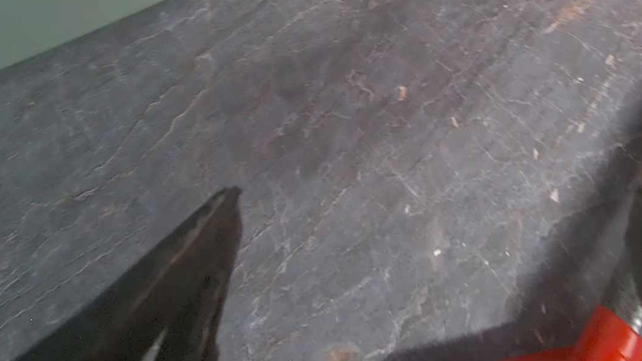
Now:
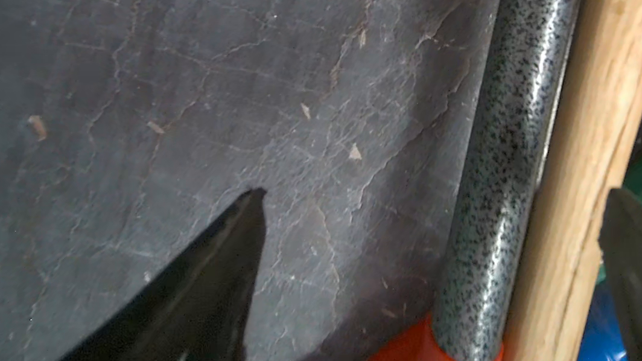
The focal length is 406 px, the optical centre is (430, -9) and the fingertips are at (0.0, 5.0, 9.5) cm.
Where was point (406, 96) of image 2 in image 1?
[597, 175]
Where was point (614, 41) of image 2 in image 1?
out of view
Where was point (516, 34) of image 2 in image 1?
out of view
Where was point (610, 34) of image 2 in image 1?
out of view
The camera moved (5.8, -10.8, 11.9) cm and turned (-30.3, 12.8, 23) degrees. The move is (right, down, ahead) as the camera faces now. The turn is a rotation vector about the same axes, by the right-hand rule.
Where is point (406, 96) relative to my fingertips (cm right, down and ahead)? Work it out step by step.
Match in image 1: (597, 175)
Lens distortion: small
Corrected for the turn = (597, 175) rotated by (30.3, -12.8, -23) degrees = (504, -103)
Shift in y = -103 - 96 = -199 px
Pixels from centre = -103 - (-9) = -94 px
Depth = (focal length · move down - pixels from centre · move ahead) / shift = (406 · (-10.8) - (-94) · 11.9) / (-199) = (-4384.8 - (-1118.6)) / (-199) = -3266.2 / (-199) = 16.4 cm
Right of the camera ≈ -1.0 cm
Down from the camera ≈ 4.0 cm
Offset = (right, down, depth) - fingertips = (-1.0, 4.0, 16.4) - (0.0, 5.0, 9.5) = (-1.0, -1.0, 6.9) cm
Between the fingers? no
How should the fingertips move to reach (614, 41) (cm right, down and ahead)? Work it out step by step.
Match in image 1: out of view, so can't triangulate
Depth ≈ 12.6 cm
Right of the camera ≈ 5.7 cm
Down from the camera ≈ 1.4 cm
Offset = (right, down, depth) - fingertips = (5.7, 1.4, 12.6) - (0.0, 5.0, 9.5) = (5.7, -3.6, 3.1) cm
Between the fingers? no
